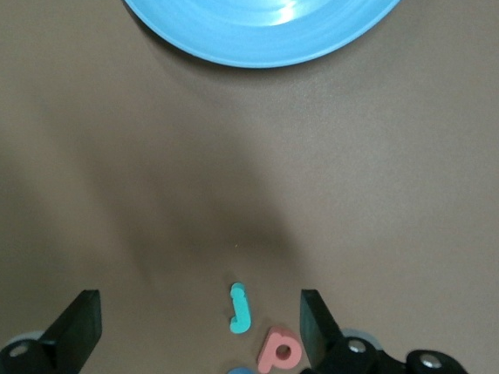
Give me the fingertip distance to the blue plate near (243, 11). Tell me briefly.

I'd put it at 169 mm.

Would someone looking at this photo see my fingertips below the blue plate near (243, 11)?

Yes.

